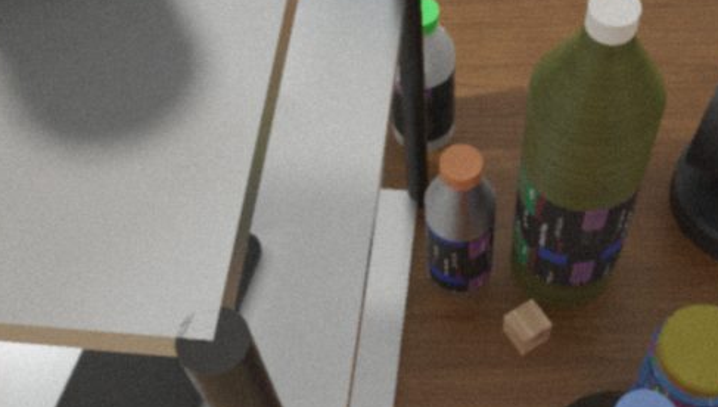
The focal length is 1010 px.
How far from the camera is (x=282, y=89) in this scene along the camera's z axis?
2.018ft

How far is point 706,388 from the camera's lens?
0.642 metres

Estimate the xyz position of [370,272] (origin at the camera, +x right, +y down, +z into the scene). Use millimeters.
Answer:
(10, 56, 833)

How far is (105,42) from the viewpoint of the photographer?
306 mm

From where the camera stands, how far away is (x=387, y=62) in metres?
0.620

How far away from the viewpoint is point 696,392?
25.50 inches

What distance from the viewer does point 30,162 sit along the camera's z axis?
0.937 feet

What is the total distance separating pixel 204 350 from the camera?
0.252 metres

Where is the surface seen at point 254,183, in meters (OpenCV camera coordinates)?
(-0.029, -0.005, 0.285)

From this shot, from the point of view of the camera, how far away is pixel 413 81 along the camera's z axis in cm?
72.6

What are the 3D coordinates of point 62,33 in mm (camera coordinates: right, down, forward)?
(-87, -50, 309)

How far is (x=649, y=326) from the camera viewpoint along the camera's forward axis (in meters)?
0.802
